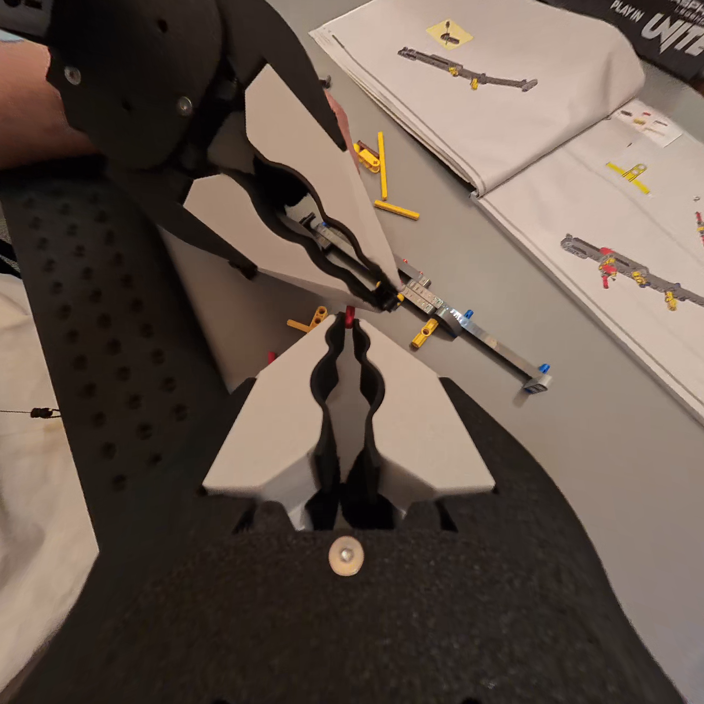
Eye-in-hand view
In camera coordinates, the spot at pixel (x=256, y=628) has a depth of 1.7 in.
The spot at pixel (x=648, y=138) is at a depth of 10.1 in.
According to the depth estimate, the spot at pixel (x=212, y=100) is 4.6 in from the camera.
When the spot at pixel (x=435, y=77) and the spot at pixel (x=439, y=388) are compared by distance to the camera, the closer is the spot at pixel (x=439, y=388).
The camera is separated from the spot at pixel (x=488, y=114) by 10.4 in.
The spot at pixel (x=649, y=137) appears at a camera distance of 10.1 in.
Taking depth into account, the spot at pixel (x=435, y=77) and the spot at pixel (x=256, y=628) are 15.7 in apart.
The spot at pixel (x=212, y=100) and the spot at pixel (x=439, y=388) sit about 5.6 in from each other.
